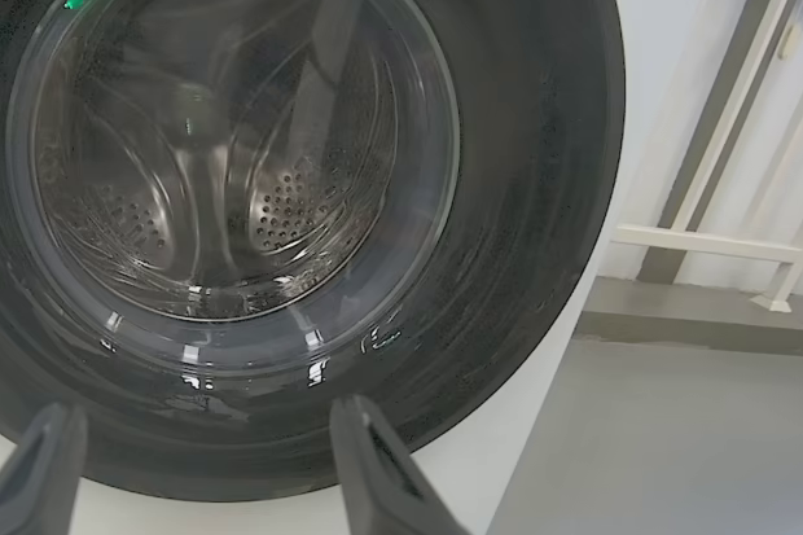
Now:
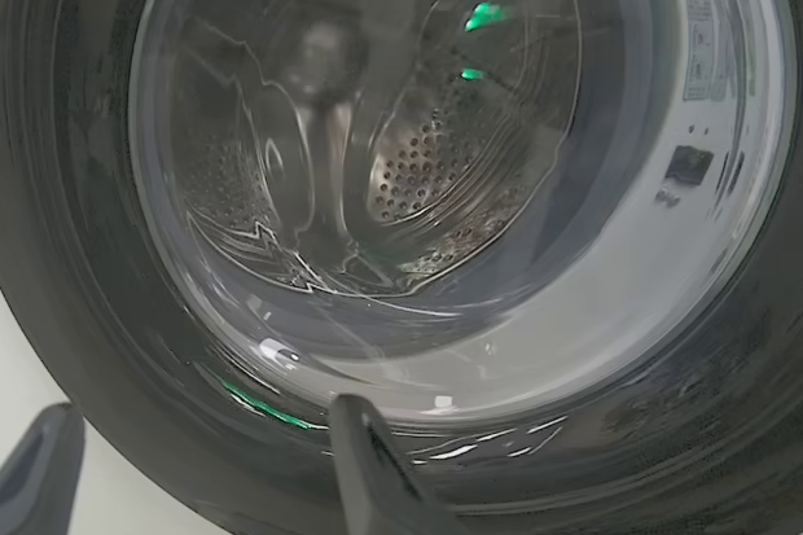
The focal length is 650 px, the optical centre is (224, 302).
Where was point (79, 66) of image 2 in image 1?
out of view
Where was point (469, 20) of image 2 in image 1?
[303, 76]
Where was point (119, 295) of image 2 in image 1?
[7, 326]
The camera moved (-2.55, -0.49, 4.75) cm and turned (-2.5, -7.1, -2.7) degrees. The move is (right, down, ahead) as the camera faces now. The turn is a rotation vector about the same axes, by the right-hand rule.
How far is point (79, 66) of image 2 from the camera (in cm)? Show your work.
Same point in image 1: out of view, so can't triangulate
Estimated depth ≈ 33.1 cm
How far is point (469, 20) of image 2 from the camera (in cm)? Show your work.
Same point in image 1: (303, 76)
Lens distortion: small
With the camera's turn undone = (303, 76) rotated by (2.5, 7.1, 2.7) degrees = (400, 44)
Shift in x = 400 − 469 = -69 px
Pixels from centre = 400 − 224 = 176 px
Depth = (focal length × move right − pixels from centre × move ahead) ÷ shift = (650 × (-2.55) − 176 × 4.75) ÷ (-69) = (-1657.5 − 836) ÷ (-69) = -2493.5 ÷ (-69) = 36.1 cm
